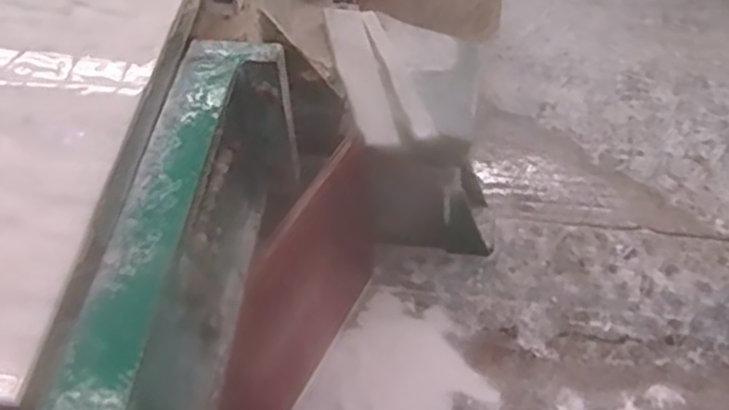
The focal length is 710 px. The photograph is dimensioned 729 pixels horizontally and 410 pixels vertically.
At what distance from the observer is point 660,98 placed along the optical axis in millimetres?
1658

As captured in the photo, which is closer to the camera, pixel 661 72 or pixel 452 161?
pixel 452 161

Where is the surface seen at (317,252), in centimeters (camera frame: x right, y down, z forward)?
(-7.3, 6.9, 110.2)

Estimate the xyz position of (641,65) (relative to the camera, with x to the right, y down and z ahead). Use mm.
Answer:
(689, -350, 1735)

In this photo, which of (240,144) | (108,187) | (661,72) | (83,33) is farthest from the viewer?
(661,72)

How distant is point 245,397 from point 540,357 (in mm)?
564

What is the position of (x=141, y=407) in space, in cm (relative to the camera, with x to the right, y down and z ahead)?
(-17.4, 15.5, 57.0)

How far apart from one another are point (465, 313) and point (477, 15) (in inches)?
30.58

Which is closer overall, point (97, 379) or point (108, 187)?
point (97, 379)

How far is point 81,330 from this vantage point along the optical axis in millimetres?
558

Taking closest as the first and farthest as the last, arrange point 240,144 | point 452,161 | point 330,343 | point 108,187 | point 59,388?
1. point 59,388
2. point 108,187
3. point 240,144
4. point 452,161
5. point 330,343

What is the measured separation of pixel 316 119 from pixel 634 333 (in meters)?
0.703

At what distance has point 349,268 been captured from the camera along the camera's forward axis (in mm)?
1260

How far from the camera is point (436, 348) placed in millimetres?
1327

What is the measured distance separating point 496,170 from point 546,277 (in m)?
0.279

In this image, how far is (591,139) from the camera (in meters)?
1.593

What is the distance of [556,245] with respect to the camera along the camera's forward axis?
143.3 centimetres

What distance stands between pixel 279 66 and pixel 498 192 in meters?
0.851

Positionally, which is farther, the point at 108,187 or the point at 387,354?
the point at 387,354

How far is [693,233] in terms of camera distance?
145.5cm

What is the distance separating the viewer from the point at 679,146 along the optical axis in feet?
5.146

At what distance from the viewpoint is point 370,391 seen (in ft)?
4.216

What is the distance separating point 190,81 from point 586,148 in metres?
1.095
